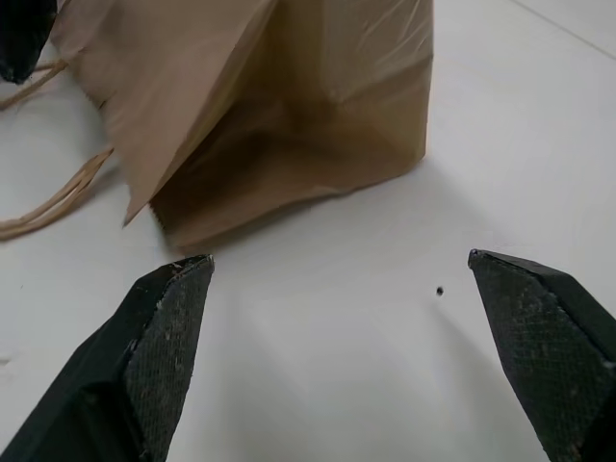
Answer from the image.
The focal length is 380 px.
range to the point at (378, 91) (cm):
15
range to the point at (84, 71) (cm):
20
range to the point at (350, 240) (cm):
17
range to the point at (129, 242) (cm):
16
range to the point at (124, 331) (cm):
6
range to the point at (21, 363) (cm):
13
